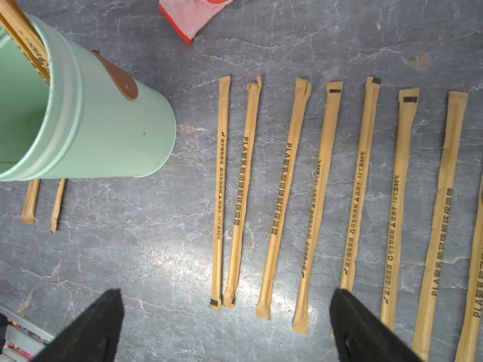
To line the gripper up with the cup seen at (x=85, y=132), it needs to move 97 millimetres left.
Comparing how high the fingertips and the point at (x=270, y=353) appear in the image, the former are higher.
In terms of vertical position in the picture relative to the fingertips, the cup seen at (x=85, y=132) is further up.
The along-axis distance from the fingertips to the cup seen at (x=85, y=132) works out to 97 millimetres.
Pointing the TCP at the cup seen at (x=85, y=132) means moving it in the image up.
